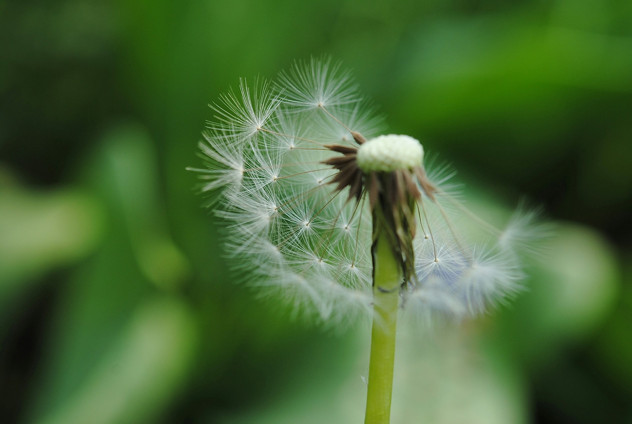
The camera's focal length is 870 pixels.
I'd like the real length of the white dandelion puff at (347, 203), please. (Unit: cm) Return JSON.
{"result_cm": 4.3}

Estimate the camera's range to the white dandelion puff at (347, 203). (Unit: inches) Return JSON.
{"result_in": 4.1}

